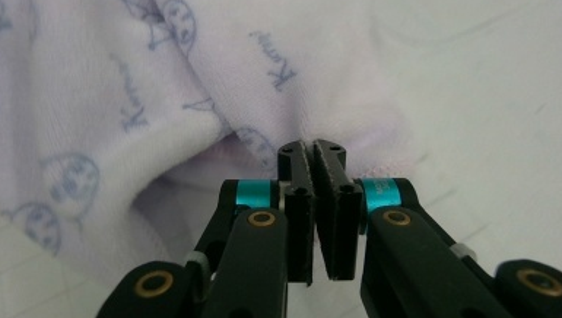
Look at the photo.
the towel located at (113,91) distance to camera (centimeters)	11
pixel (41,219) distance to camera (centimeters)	11
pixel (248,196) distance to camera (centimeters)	9
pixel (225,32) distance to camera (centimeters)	12
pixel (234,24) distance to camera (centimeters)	12
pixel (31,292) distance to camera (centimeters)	13
